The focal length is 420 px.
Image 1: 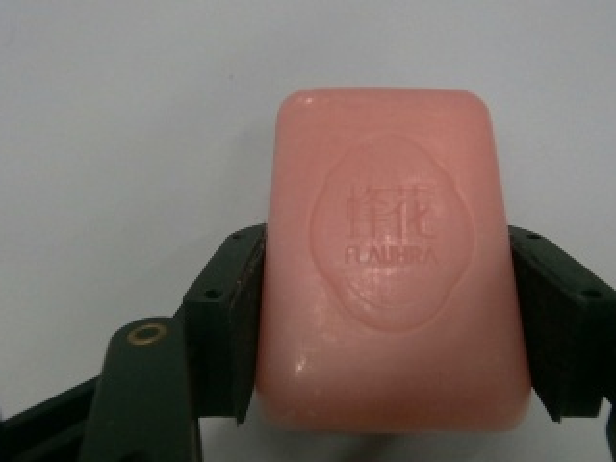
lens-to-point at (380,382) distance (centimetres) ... 7.0
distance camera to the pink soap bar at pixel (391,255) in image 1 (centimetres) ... 7.4
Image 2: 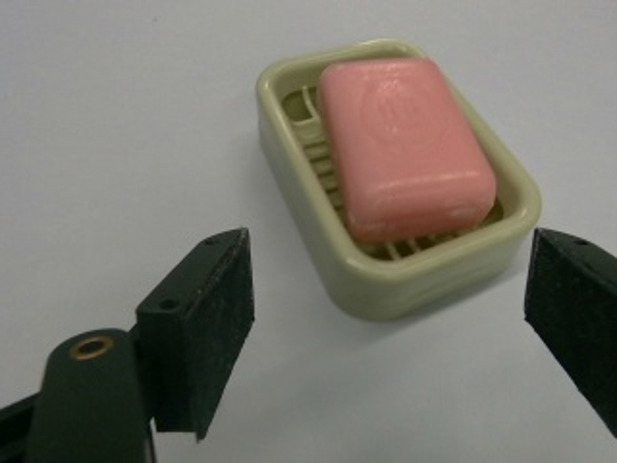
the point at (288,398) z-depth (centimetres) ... 14.7
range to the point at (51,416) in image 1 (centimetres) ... 6.3
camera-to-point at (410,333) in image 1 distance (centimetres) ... 7.1
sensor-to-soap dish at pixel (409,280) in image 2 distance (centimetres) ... 13.9
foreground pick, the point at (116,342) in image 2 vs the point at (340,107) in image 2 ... point at (116,342) in image 2
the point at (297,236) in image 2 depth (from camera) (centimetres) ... 18.2
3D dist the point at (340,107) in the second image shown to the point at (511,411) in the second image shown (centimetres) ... 12.8
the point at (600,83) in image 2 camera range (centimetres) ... 23.3
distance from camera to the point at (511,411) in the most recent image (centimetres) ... 14.1
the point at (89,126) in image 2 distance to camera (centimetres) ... 22.1
